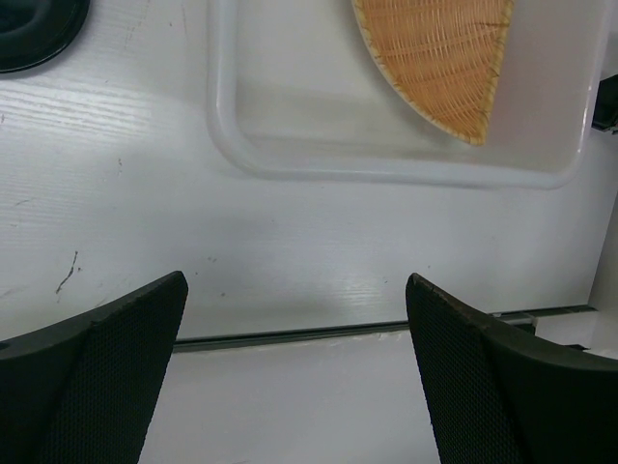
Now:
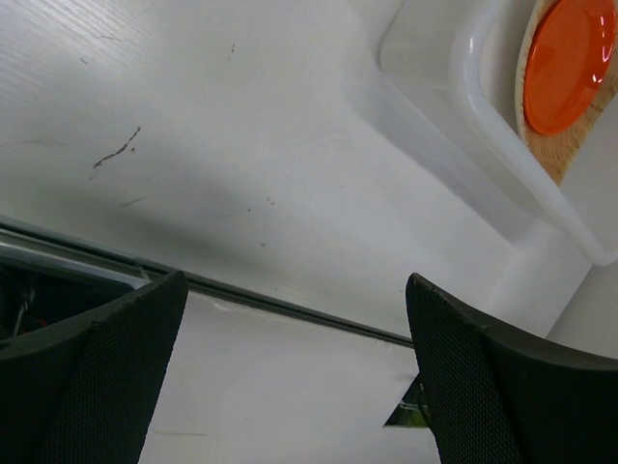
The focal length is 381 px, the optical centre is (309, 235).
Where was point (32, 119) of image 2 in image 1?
out of view
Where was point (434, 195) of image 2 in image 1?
[374, 188]
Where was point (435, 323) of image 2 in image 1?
on the gripper
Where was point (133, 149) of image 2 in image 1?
[79, 268]
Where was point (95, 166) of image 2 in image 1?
[57, 292]
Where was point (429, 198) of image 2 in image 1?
[370, 193]
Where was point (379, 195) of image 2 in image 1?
[314, 213]
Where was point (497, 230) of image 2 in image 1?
[469, 188]
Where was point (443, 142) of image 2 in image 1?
[359, 140]
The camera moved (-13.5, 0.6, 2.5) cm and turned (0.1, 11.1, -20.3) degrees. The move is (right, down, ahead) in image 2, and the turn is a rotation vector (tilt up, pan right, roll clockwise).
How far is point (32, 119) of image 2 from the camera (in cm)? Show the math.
Same point in image 1: out of view, so can't triangulate
Estimated depth ≈ 22.5 cm
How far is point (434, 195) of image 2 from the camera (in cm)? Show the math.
Same point in image 1: (374, 188)
Lens distortion: small
Without the rotation = (374, 188) rotated by (-0.1, -11.1, 20.3) degrees = (313, 202)
Parallax in x = 313 − 434 = -121 px
Pixels from centre = 313 − 309 = 4 px
Depth = (focal length × move right − pixels from centre × move ahead) / parallax = (381 × (-13.5) − 4 × 2.5) / (-121) = (-5143.5 − 10) / (-121) = -5153.5 / (-121) = 42.6 cm
